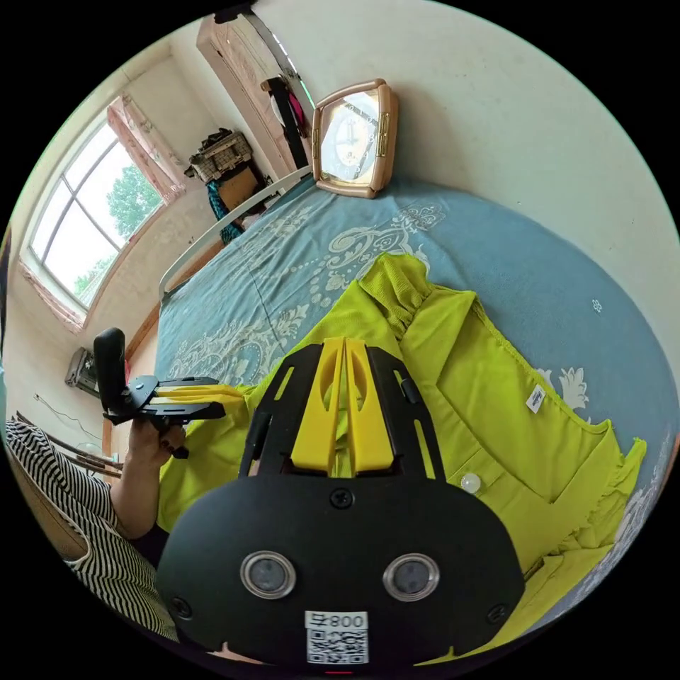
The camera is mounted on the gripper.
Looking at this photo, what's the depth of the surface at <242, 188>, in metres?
Approximately 1.71m.

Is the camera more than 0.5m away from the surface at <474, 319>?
No.

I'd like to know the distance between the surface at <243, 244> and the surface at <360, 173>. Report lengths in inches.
Approximately 21in.

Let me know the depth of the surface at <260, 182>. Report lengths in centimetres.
Approximately 178cm.

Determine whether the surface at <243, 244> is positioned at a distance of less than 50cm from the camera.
No.

